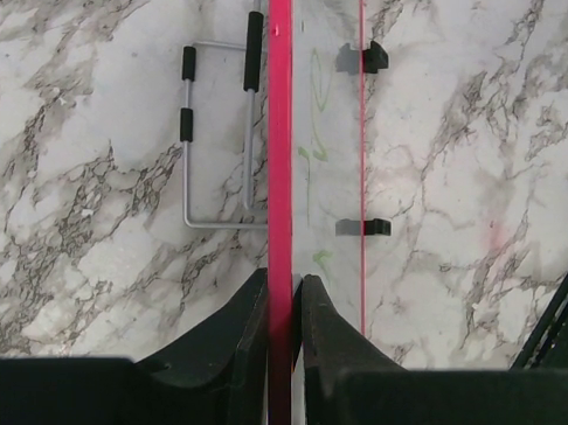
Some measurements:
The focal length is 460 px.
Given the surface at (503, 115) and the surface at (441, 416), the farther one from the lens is the surface at (503, 115).
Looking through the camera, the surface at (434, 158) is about 436 millimeters away.
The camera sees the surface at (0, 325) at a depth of 334 millimeters.
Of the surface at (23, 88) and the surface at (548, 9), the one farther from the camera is the surface at (548, 9).
